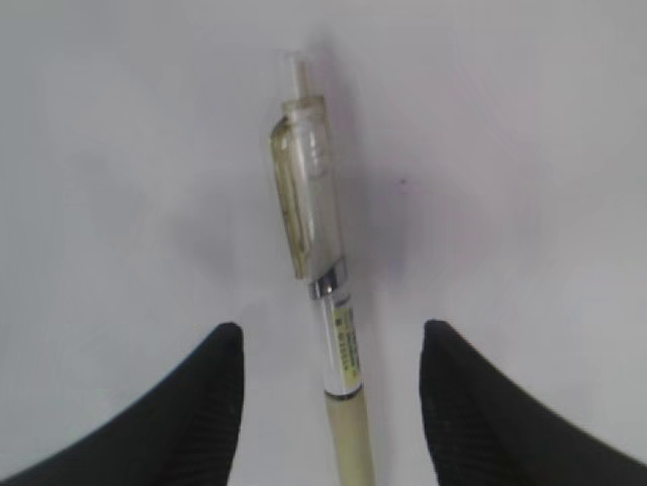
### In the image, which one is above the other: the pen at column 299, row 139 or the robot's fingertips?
the pen at column 299, row 139

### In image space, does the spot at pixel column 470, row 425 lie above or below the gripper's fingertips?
below

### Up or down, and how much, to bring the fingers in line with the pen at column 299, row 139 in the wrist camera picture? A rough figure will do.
2 in up

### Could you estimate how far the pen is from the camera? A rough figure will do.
roughly 5 in

